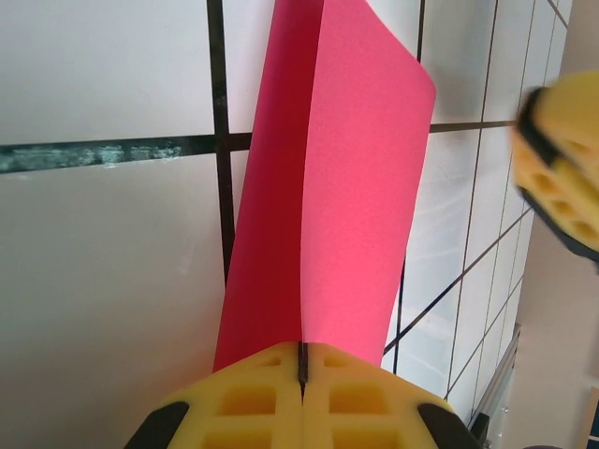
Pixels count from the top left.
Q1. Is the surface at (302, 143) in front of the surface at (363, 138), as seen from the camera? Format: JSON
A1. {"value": true}

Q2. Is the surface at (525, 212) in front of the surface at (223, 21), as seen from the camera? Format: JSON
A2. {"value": false}

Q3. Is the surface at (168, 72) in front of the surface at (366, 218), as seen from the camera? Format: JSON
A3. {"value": true}

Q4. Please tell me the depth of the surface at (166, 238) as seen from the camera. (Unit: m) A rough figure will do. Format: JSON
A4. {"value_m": 0.08}

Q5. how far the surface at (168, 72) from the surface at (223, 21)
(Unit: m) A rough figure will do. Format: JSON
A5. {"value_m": 0.02}

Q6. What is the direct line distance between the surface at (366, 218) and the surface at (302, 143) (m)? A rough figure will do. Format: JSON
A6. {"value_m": 0.05}

